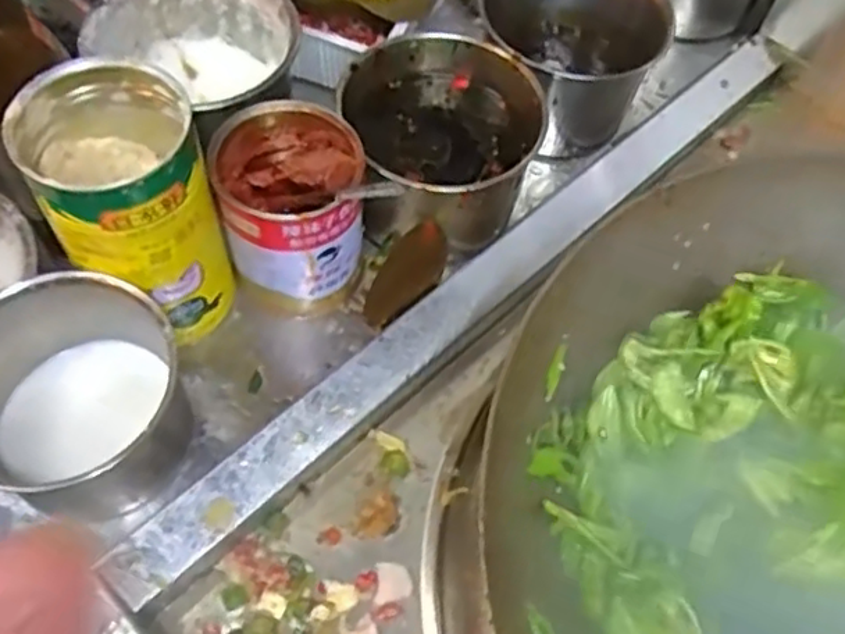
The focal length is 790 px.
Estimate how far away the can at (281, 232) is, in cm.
58.0
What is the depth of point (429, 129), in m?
0.577
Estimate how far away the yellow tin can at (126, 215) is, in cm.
52.6
